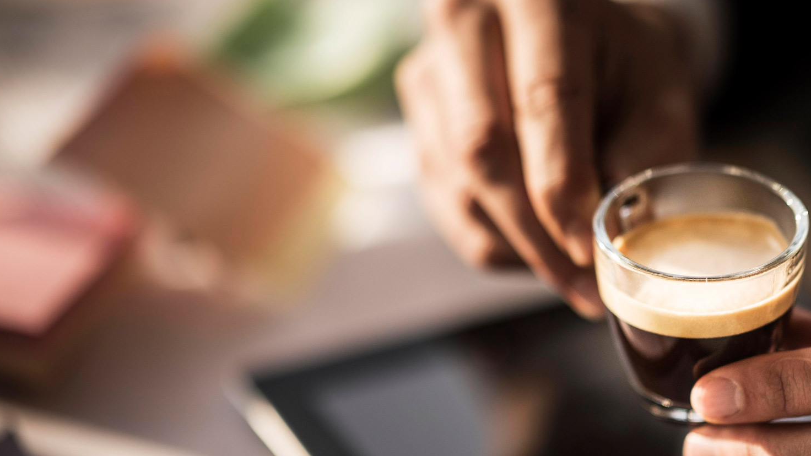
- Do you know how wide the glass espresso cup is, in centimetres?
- 5.9 cm or so.
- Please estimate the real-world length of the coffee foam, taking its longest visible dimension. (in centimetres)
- Roughly 5.3 cm at its longest.
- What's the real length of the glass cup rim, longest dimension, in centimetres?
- Maybe 5.8 cm.
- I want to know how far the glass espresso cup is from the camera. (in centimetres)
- I'd say 26.6 cm.
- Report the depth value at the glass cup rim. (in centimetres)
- 27.5 cm.
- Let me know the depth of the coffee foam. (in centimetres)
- 27.1 cm or so.
